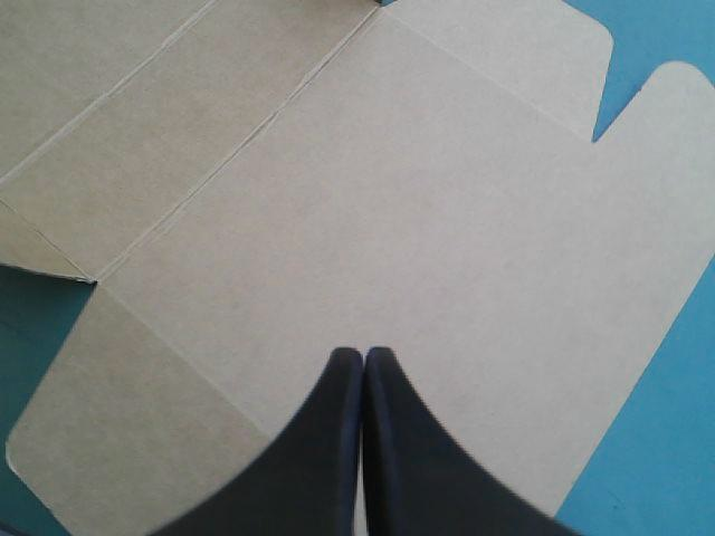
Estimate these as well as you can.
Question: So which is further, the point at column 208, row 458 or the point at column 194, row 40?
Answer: The point at column 194, row 40.

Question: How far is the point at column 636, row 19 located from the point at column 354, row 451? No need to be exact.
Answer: 45 cm.

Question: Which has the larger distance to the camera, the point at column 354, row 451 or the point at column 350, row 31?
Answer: The point at column 350, row 31.

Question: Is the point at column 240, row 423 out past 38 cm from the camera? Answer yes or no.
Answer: No.

